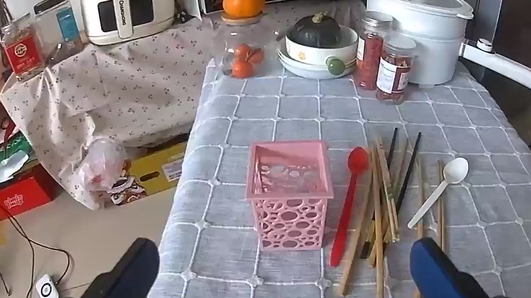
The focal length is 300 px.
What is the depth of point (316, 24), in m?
0.55
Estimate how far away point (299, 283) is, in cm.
29.1
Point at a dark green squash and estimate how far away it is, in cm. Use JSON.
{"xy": [319, 31], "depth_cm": 54.5}
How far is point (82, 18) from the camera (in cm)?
54.6
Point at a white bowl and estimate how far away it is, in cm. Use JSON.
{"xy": [308, 55], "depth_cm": 54.0}
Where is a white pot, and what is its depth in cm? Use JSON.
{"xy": [425, 13], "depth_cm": 44.5}
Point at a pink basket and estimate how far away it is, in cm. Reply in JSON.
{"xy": [289, 182], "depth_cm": 29.9}
